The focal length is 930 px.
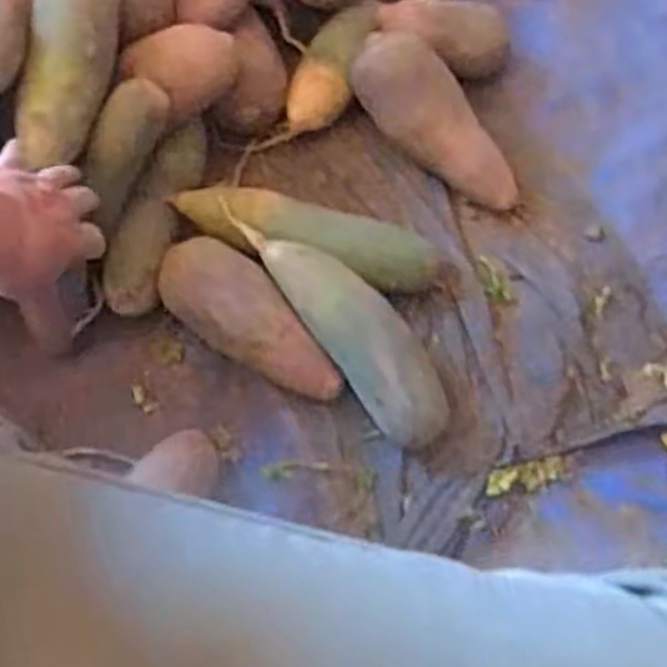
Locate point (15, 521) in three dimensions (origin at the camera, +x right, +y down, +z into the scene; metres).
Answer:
(-0.115, 0.068, 0.338)

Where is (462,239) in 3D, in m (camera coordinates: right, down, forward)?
(0.106, -0.077, 0.763)

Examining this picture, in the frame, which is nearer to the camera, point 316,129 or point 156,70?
point 156,70

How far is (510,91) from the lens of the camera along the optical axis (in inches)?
32.76

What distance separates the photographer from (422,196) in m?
0.774

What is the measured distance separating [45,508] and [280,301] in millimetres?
366

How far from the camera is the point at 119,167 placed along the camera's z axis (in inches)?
27.36

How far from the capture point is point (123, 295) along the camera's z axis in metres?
0.712

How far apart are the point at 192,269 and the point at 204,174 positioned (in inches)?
4.60

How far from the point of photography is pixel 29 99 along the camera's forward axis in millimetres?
636

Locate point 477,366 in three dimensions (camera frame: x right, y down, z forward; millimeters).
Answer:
(111, 25, 717)

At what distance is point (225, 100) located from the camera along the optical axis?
2.450ft

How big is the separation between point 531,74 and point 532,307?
0.755ft

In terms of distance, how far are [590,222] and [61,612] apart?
1.887 ft

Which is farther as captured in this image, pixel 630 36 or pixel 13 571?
pixel 630 36

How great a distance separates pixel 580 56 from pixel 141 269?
0.426 m

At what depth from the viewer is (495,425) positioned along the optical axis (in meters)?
0.701

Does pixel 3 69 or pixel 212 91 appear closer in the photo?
pixel 3 69

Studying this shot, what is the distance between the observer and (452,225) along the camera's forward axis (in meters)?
0.765

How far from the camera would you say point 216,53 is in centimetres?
71.0

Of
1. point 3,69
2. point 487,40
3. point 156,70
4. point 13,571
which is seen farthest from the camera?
point 487,40

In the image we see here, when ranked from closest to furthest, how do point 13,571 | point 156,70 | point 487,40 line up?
point 13,571, point 156,70, point 487,40

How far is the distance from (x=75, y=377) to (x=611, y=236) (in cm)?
44.7
